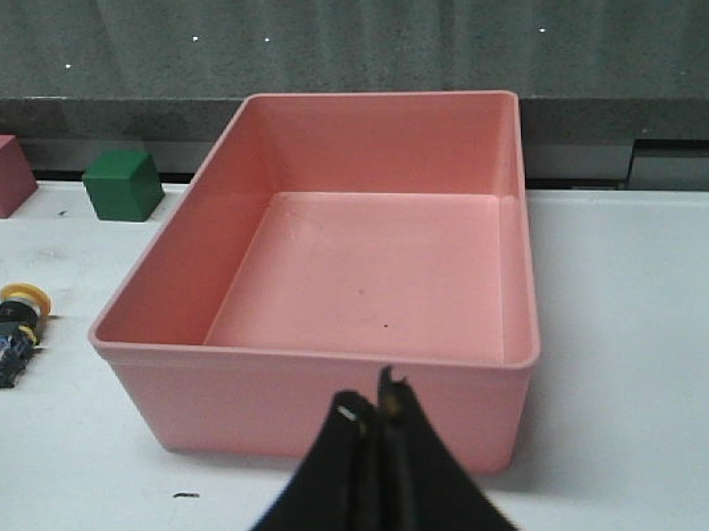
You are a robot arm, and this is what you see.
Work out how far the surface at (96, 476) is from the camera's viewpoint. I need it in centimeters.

40.9 centimeters.

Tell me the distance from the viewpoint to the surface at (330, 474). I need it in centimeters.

8.4 centimeters.

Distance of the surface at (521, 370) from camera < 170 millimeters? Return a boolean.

False

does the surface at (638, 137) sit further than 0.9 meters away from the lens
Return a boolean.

False

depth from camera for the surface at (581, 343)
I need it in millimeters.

459 millimeters.

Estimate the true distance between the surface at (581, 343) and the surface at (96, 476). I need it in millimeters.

331 millimeters.

